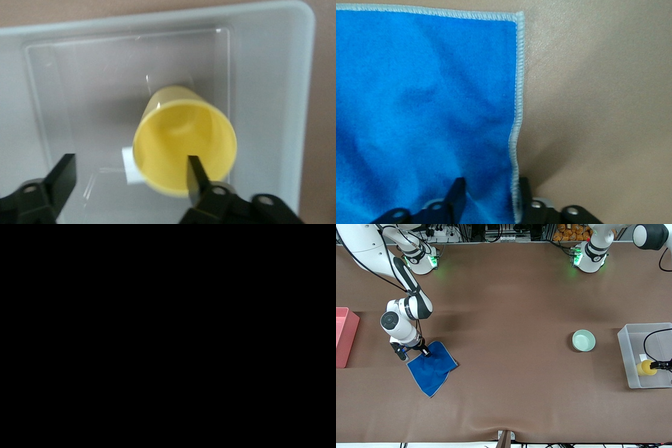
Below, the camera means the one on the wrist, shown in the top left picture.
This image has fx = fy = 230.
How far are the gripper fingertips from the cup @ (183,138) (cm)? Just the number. 9.2
